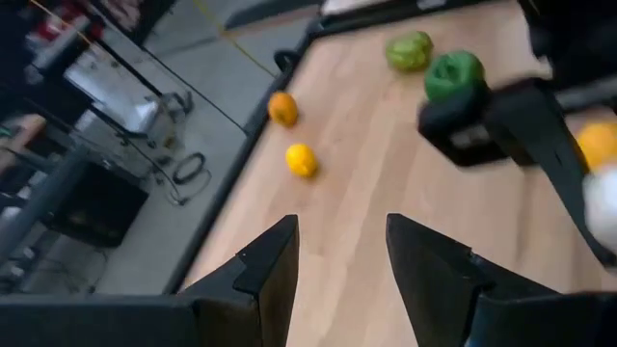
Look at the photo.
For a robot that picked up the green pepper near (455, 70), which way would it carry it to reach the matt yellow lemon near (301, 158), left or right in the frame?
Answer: Left.
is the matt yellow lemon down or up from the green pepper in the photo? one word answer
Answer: Down.
